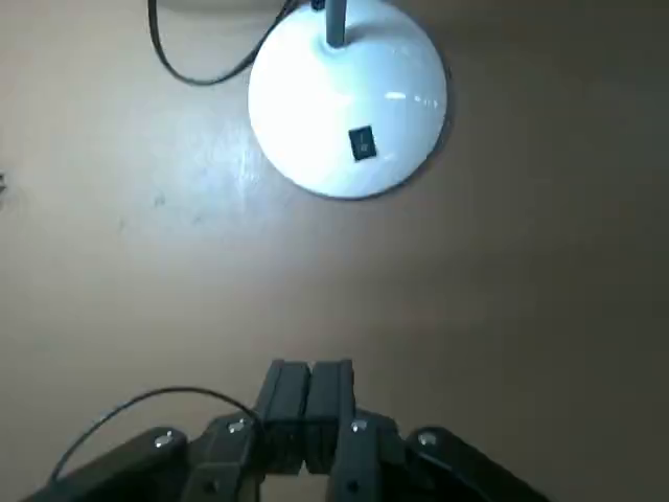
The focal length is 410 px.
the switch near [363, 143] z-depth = 0.286 m
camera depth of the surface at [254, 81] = 0.286 m
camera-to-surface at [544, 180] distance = 0.297 m
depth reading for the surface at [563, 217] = 0.299 m
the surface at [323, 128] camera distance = 0.287 m
